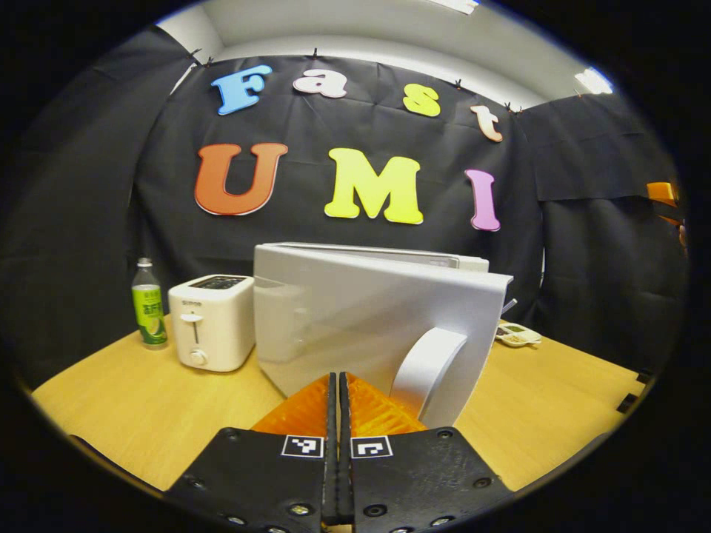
Q1. What's the depth to the microwave door at (377, 318), in centimetres? A rough figure will do.
A1. Roughly 16 cm

Q2. Depth of the curved white handle at (429, 370) from the viewer, in centimetres? A rough figure will do.
A2. Roughly 11 cm

Q3. I need to know which is nearer the camera, the surface at (158, 163) or the green-labelled bottle at (148, 312).
A3. The green-labelled bottle at (148, 312)

